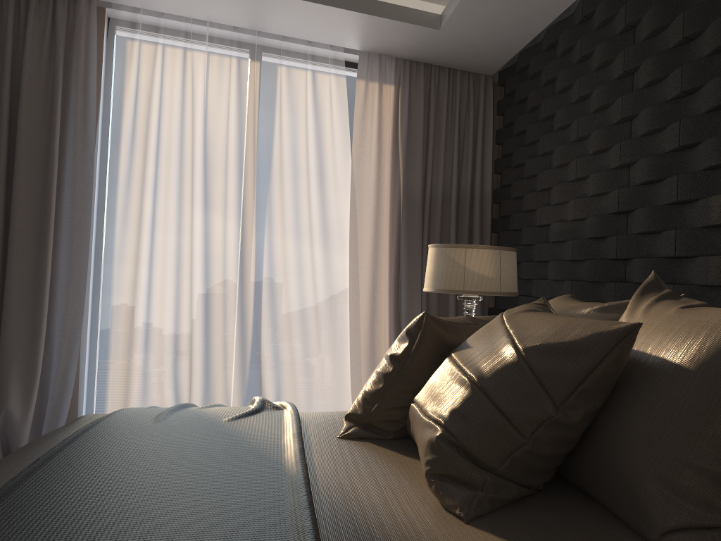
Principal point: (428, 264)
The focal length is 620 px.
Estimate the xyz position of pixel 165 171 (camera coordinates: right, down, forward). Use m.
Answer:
(-1.49, -0.53, 3.51)

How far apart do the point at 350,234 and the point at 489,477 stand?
9.27 ft

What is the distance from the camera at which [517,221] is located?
374cm

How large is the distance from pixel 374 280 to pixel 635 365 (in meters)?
2.78

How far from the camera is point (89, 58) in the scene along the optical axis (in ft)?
11.0

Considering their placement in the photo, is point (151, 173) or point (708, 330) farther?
point (151, 173)

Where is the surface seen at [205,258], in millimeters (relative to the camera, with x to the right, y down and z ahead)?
(-1302, -36, 3623)

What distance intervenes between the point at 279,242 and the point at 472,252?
1451 mm

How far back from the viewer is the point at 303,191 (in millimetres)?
3812

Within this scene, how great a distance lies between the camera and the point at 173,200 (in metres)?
3.55

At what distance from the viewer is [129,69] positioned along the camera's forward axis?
3467 mm

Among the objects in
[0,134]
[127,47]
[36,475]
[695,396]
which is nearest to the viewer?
[695,396]

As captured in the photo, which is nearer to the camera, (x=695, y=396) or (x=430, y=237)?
(x=695, y=396)

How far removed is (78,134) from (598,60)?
2.70 meters

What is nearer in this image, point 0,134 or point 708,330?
point 708,330

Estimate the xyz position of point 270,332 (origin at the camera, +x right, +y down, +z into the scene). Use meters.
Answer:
(-0.97, 0.41, 3.79)

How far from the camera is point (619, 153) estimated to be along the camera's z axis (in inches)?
104

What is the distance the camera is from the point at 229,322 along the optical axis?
370 centimetres

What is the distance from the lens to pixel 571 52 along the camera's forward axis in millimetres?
3217

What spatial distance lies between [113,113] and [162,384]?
1.54 m

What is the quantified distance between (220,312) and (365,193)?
3.76 ft

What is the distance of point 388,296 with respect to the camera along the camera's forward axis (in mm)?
4037

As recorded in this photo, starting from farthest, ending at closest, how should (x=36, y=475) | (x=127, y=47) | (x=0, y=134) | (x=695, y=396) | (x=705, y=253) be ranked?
(x=127, y=47)
(x=0, y=134)
(x=705, y=253)
(x=36, y=475)
(x=695, y=396)
